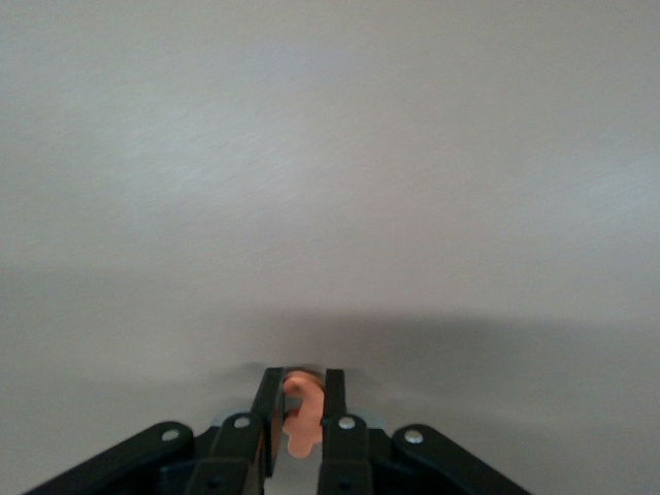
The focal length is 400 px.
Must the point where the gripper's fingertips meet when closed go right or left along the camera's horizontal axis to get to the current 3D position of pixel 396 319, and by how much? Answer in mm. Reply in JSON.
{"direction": "right", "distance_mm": 38}

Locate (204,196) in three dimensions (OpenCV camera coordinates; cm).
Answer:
(-5.5, -2.3, 17.1)

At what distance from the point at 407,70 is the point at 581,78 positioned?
0.243ft

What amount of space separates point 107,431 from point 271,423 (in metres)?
0.091

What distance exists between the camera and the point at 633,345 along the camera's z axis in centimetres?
16.8

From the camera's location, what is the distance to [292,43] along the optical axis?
0.171 meters

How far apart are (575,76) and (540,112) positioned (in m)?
0.022

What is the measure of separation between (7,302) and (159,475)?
4.91 inches

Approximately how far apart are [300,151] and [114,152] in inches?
3.17

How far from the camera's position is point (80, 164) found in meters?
0.171

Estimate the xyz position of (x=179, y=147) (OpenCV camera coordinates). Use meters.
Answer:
(-0.066, -0.044, 0.171)

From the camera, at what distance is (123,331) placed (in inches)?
6.72

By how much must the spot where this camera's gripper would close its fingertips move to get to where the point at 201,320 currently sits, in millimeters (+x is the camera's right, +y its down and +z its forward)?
(-45, -29, 7)

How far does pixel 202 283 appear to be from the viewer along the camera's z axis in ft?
0.559

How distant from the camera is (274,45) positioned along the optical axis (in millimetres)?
171

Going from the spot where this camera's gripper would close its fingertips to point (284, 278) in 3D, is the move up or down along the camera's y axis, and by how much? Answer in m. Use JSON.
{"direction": "up", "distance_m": 0.047}

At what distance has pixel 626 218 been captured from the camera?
16.8 cm

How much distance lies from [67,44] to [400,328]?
7.44 inches

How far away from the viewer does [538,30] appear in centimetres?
16.9

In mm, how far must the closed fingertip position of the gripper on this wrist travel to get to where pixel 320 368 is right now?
12

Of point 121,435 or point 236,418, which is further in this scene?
point 121,435

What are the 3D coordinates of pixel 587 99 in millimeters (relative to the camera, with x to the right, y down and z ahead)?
(109, -64, 169)

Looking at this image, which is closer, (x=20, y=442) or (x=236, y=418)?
(x=236, y=418)

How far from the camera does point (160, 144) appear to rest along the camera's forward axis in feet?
0.561
